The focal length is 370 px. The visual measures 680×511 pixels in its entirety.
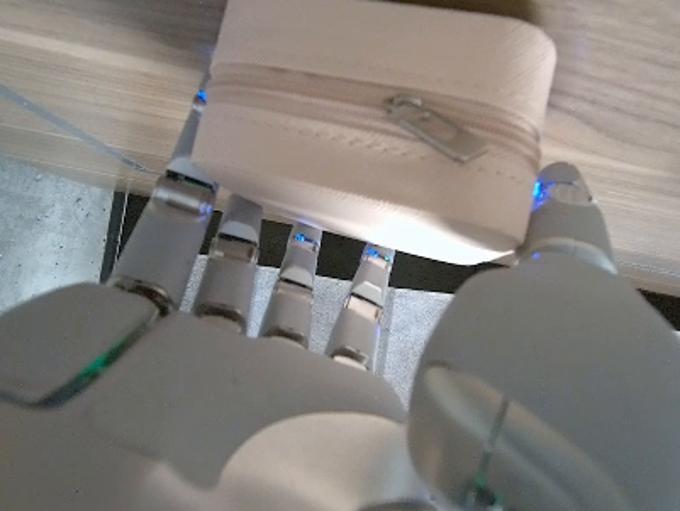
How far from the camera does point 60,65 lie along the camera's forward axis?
0.551 ft

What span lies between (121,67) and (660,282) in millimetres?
673

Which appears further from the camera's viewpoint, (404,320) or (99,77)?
(404,320)

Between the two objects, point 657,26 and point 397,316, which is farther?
point 397,316

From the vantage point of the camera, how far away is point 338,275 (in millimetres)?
649

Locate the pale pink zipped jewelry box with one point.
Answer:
(372,111)

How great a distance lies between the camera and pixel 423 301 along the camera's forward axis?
2.059 ft

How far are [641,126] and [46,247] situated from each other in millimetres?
791

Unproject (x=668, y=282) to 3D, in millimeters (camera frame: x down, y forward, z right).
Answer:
(35, 508, 460)

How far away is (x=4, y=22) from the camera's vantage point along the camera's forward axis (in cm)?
14.0

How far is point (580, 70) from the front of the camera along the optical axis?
107mm

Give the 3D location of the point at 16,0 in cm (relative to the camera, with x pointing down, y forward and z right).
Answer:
(-7.7, 12.6, -10.6)

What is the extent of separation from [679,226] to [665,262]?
0.161 meters

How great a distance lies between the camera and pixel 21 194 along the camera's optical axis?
0.584m

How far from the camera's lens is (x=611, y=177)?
7.10 inches

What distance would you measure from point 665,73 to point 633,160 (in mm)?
69

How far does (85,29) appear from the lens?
135 mm

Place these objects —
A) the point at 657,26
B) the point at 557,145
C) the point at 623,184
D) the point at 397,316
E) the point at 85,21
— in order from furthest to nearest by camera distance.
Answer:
the point at 397,316, the point at 623,184, the point at 557,145, the point at 85,21, the point at 657,26
